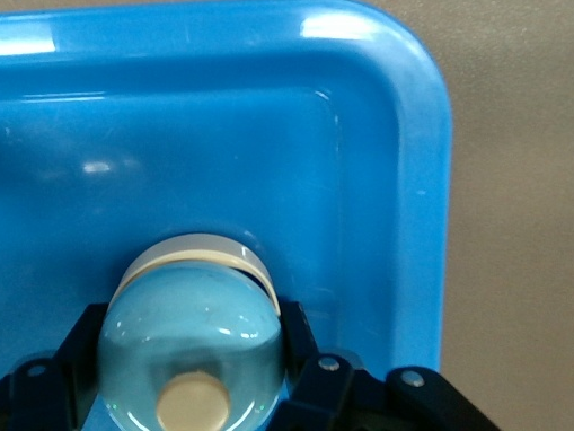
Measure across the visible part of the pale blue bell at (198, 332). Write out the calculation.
Actual span ≈ 5.3 cm
Endpoints: (100, 332), (281, 332)
Apparent span = 281 - 100 = 181 px
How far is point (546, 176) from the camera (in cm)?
14.7
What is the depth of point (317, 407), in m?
0.089
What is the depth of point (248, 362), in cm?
11.9
